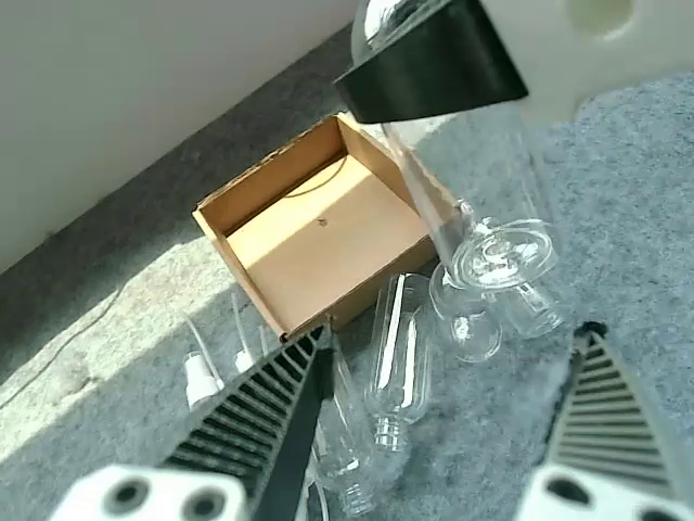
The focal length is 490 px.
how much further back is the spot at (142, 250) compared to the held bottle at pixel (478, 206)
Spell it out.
six centimetres
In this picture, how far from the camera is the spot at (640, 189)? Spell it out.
thirty-five centimetres
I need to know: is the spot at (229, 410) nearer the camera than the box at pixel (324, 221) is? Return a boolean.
true
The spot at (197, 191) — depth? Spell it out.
forty-five centimetres
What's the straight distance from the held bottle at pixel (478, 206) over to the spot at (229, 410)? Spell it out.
thirty-one centimetres
